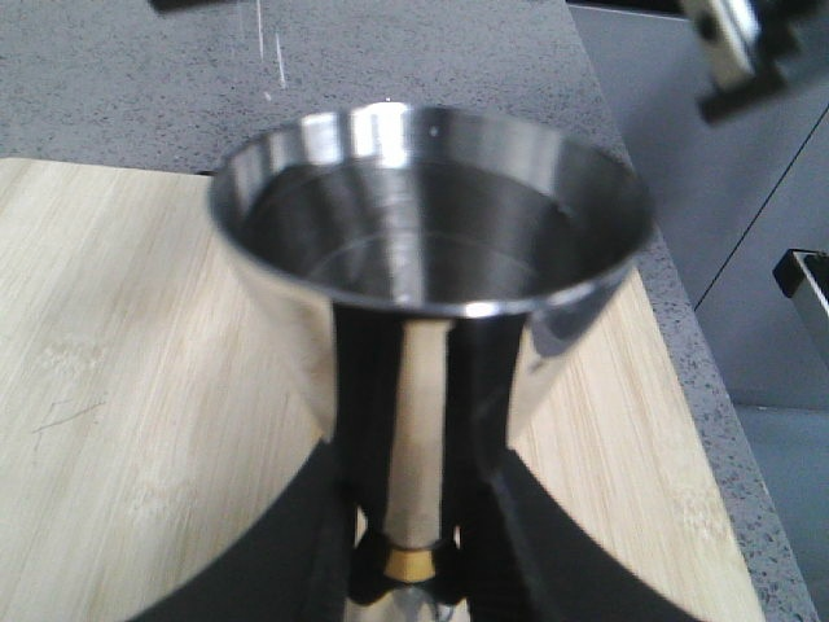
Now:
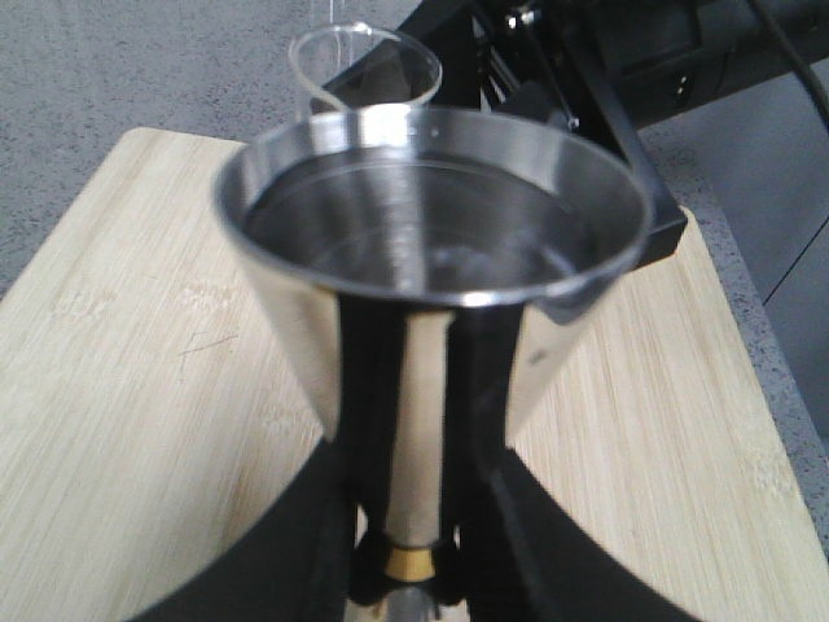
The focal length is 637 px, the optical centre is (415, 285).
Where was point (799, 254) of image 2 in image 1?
[744, 234]
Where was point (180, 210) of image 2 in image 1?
[47, 253]
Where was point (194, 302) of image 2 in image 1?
[56, 365]
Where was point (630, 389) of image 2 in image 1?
[551, 427]
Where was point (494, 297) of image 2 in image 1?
moved
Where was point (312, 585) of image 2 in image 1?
on the gripper
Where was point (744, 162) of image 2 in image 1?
[684, 146]
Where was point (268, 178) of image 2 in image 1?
moved
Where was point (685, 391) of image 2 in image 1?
[610, 425]
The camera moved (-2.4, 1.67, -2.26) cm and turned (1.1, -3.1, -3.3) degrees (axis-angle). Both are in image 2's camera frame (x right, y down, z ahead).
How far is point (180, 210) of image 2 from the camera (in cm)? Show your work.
In image 1: (47, 253)
Lens distortion: small
With the camera's turn undone = (47, 253) rotated by (-1.1, 3.1, 3.3) degrees = (94, 246)
Shift in x = 94 - 180 = -86 px
Pixels from centre = 94 - 415 = -321 px
Depth = (focal length * move right - pixels from centre * move ahead) / shift = (637 * (-2.4) - (-321) * (-2.26)) / (-86) = (-1528.8 - 725.46) / (-86) = -2254.26 / (-86) = 26.2 cm
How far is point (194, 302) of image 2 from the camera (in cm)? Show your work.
In image 1: (56, 365)
Lens distortion: small
With the camera's turn undone = (56, 365) rotated by (-1.1, 3.1, 3.3) degrees = (95, 356)
Shift in x = 95 - 194 = -99 px
Pixels from centre = 95 - 415 = -320 px
Depth = (focal length * move right - pixels from centre * move ahead) / shift = (637 * (-2.4) - (-320) * (-2.26)) / (-99) = (-1528.8 - 723.2) / (-99) = -2252 / (-99) = 22.7 cm
